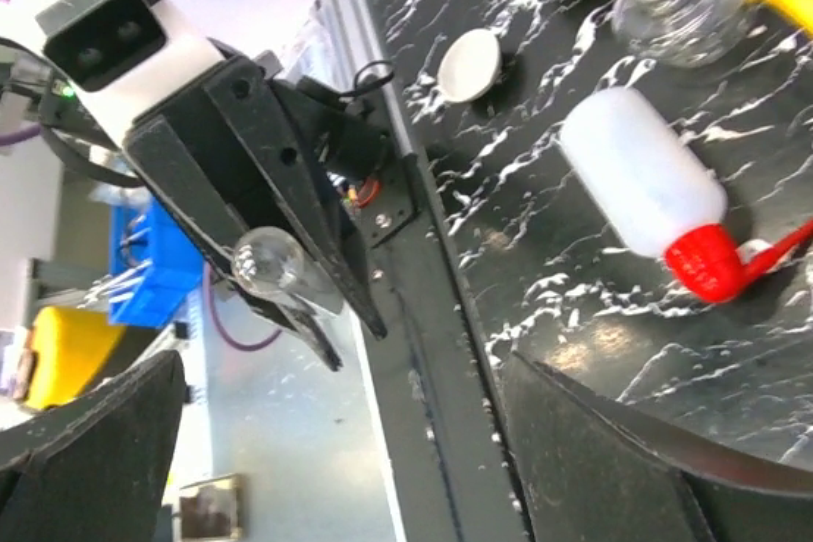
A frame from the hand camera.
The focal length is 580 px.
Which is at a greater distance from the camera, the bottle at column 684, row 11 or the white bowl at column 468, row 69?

the white bowl

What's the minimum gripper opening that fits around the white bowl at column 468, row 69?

about 2.5 inches

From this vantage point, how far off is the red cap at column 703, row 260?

about 12.2 inches

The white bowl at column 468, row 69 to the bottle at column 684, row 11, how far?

about 8.0 inches

